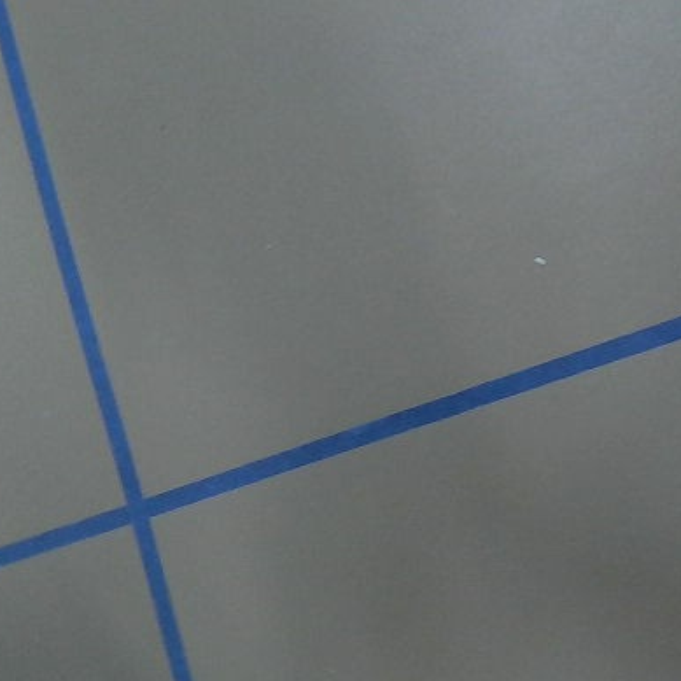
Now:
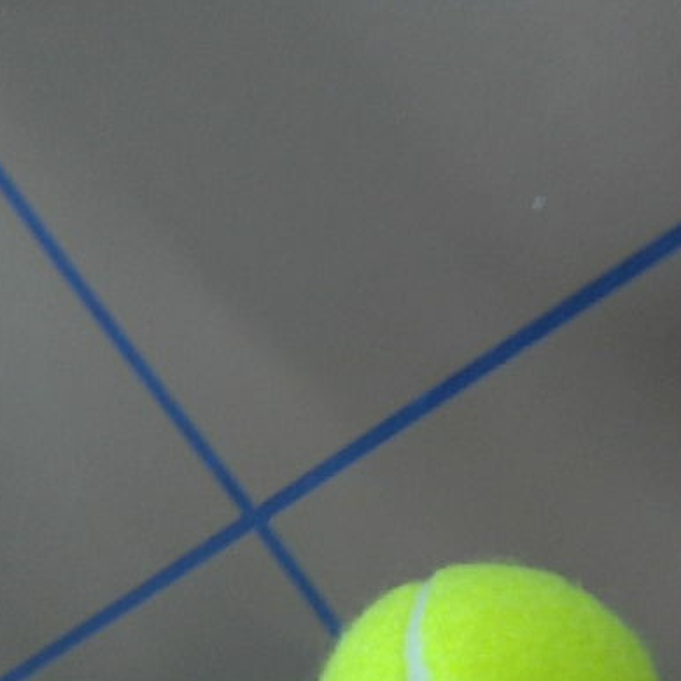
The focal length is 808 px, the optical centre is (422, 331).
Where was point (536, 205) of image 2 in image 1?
[535, 262]
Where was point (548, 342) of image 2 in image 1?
[509, 403]
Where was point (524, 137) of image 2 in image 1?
[541, 192]
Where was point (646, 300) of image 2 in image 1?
[620, 386]
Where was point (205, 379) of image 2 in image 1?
[137, 346]
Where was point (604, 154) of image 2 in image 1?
[615, 231]
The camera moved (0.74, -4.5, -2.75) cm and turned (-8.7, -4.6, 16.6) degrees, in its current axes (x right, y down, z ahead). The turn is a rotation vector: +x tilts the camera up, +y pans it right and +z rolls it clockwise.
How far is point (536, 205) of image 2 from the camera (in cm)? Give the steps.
Match in image 1: (535, 262)
Lens distortion: small
Without the rotation = (535, 262) rotated by (8.7, 4.6, -16.6) degrees = (562, 95)
Shift in y = 95 - 205 = -110 px
Pixels from centre = 95 - 331 = -236 px
Depth = (focal length * move down - pixels from centre * move ahead) / shift = (808 * (-4.5) - (-236) * (-2.75)) / (-110) = (-3636 - 649) / (-110) = -4285 / (-110) = 39.0 cm
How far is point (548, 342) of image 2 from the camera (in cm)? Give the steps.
Match in image 1: (509, 403)
Lens distortion: small
Without the rotation = (509, 403) rotated by (8.7, 4.6, -16.6) degrees = (574, 244)
Shift in y = 244 - 342 = -98 px
Pixels from centre = 244 - 331 = -87 px
Depth = (focal length * move down - pixels from centre * move ahead) / shift = (808 * (-4.5) - (-87) * (-2.75)) / (-98) = (-3636 - 239.25) / (-98) = -3875.25 / (-98) = 39.5 cm
